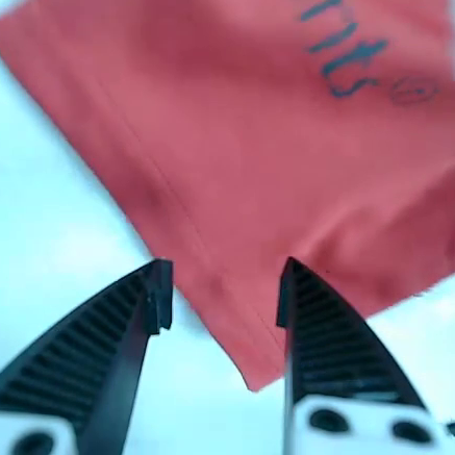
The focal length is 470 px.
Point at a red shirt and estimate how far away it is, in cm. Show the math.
Location: (276, 112)
Opposite edges: (118, 205), (450, 13)
Size in the image = sqrt((450 - 118)^2 + (205 - 13)^2) = 384 px
True size ≈ 12.1 cm
Depth = focal length * true size / size in the image = 470 * 12.1 / 384 = 14.8 cm
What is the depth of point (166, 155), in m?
0.16
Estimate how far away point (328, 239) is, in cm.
17.7
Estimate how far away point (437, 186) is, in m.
0.17
